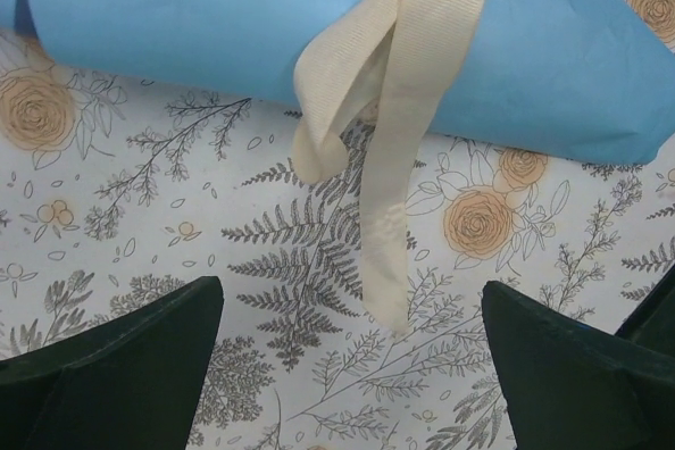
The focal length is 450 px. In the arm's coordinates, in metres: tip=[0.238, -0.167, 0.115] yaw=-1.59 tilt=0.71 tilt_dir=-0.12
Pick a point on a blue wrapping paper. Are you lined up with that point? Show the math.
Blue wrapping paper: pixel (566, 77)
Spot straight below the gripper: (337, 239)
Offset right in the image: about 0.096 m
Offset up in the image: about 0.078 m
Image right, in the arm's axes = (cos(yaw), sin(yaw)) = (cos(-1.59), sin(-1.59)) = (-0.019, -1.000)
Image up, in the arm's axes = (-sin(yaw), cos(yaw)) = (1.000, -0.019)
Move = offset right * image right + offset up * image up = 0.096 * (-0.019, -1.000) + 0.078 * (1.000, -0.019) = (0.076, -0.097) m
Goal = tip + move = (0.238, -0.167) + (0.076, -0.097) = (0.314, -0.264) m
Distance to move = sqrt(0.076^2 + (-0.097)^2) = 0.123 m
Lined up (within 0.02 m)? 0.123 >= 0.02, so no
